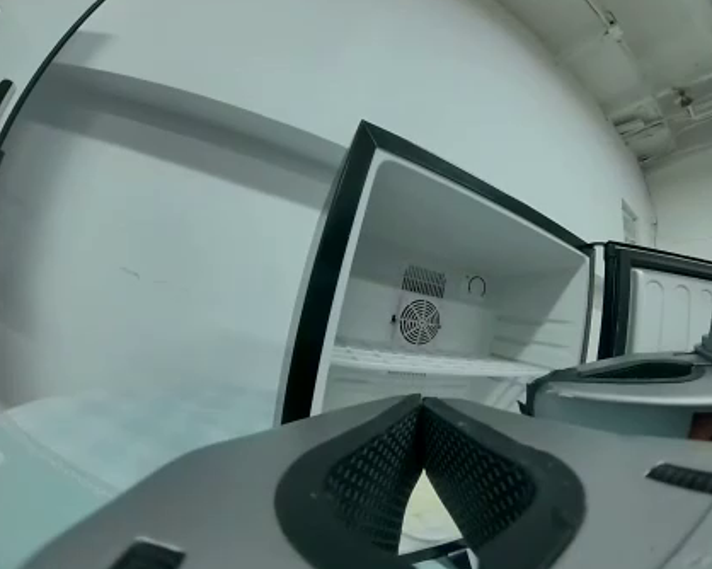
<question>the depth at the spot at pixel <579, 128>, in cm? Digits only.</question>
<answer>115.8</answer>
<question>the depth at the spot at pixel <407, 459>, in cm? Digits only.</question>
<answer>9.5</answer>
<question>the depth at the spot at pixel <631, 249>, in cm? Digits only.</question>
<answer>24.0</answer>
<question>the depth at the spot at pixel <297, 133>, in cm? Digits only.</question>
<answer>68.0</answer>
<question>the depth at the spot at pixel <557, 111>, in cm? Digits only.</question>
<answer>108.9</answer>
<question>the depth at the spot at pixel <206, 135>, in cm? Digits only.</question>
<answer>70.2</answer>
